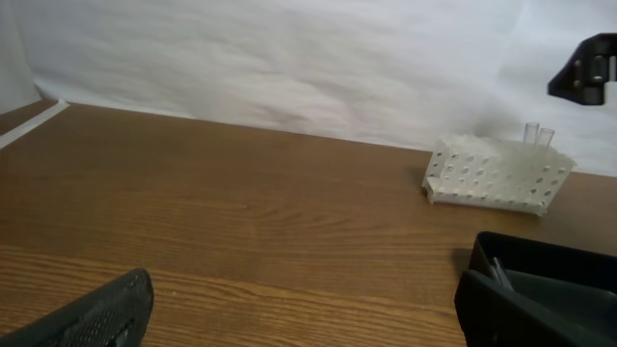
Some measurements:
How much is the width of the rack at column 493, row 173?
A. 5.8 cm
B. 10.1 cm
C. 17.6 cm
B. 10.1 cm
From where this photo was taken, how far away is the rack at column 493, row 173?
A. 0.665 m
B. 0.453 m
B. 0.453 m
